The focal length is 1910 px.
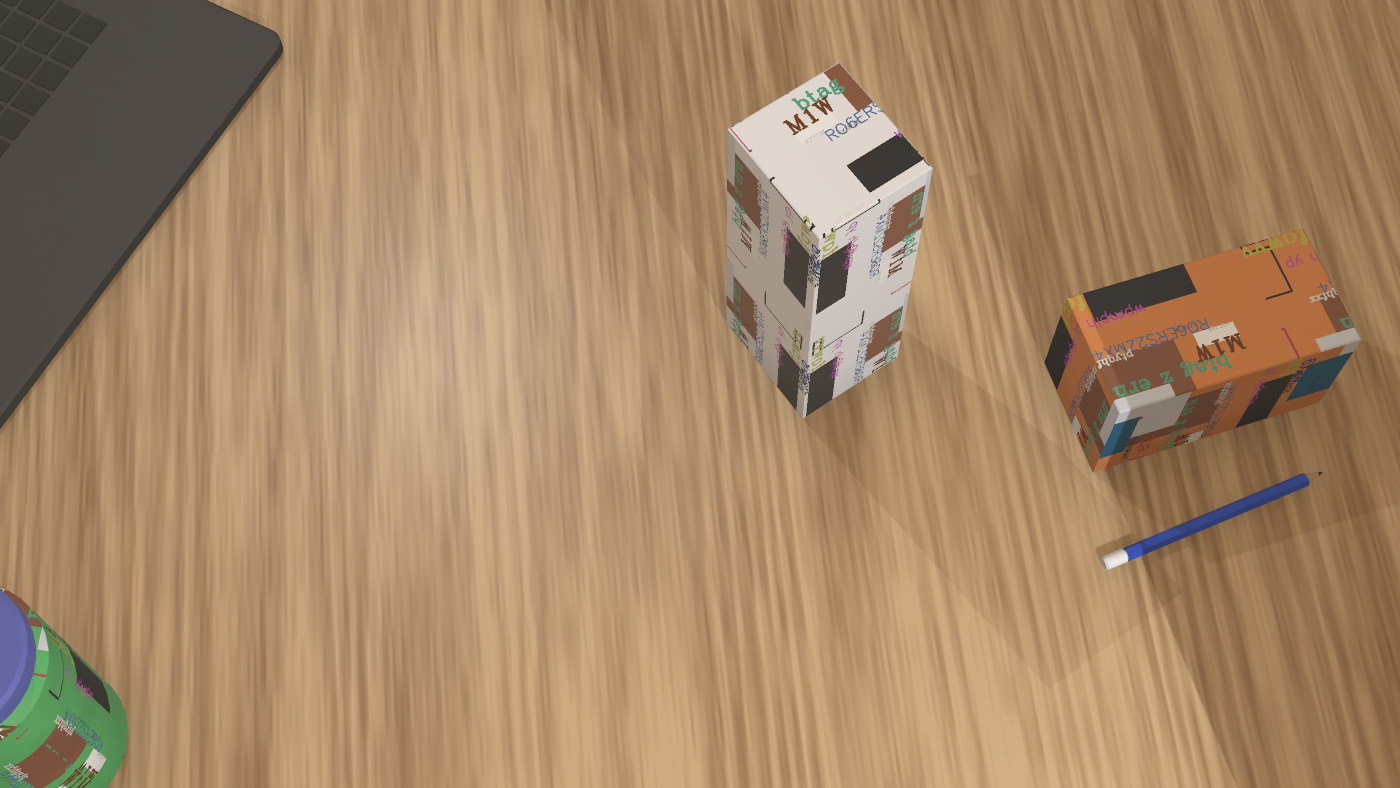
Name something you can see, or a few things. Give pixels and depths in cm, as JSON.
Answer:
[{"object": "pencil", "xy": [1207, 520], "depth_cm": 99.8}]

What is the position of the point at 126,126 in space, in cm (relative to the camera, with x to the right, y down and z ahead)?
(-33.1, -15.5, 110.3)

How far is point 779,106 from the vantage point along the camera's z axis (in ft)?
2.900

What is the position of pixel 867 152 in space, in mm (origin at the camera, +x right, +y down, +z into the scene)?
(77, -110, 873)

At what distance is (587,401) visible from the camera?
3.408 ft

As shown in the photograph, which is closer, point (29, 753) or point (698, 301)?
point (29, 753)

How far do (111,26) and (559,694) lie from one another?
0.491m

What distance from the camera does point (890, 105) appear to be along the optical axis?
1118 mm

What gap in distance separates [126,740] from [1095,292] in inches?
21.22

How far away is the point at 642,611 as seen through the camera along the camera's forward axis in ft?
3.240

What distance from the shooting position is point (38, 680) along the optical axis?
0.838 meters

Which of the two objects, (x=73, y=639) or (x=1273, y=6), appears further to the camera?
(x=1273, y=6)

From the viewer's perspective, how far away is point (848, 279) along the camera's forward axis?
2.999ft

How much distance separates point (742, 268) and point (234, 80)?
1.135ft

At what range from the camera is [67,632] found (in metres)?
0.986

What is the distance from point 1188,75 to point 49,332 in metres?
0.667

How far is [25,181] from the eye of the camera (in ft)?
3.569

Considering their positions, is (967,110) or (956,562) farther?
(967,110)
